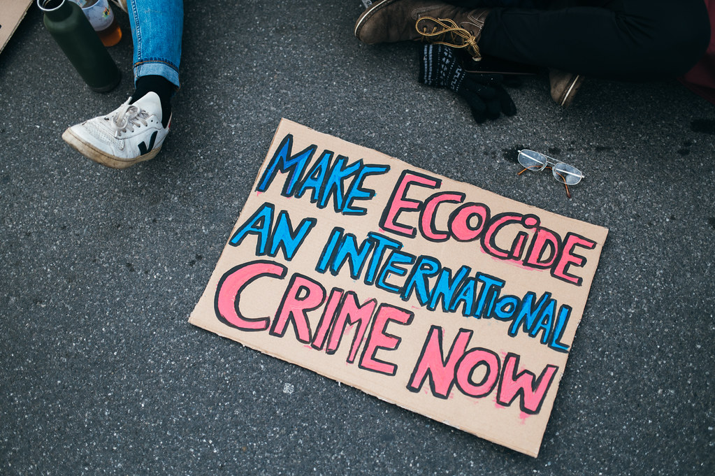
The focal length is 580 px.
<question>Depth of the yellow shoelace at 449,35 from the viewer (m)? Round it.</question>
<answer>1.3 m</answer>
<question>Quick one: depth of the eyeglasses (m)? Round it.</question>
<answer>1.3 m</answer>
<question>Give me the range from the camera to the white sneaker. (in m) Round it.</question>
<answer>1.2 m</answer>
<question>i need the depth for the point at 461,229
(in m) Round it.</question>
<answer>1.3 m</answer>
<question>From this vantage point, how far off is the black glove (m)? Round it.</question>
<answer>1.3 m</answer>
<question>Can you estimate how far the point at 317,377 is from the rolled jean cuff at 156,70 (m)? Round it.</question>
<answer>0.7 m</answer>
<question>What's the straight distance from the white sneaker at 122,133 over to the point at 263,210 (m)? Round it.</question>
<answer>0.3 m</answer>
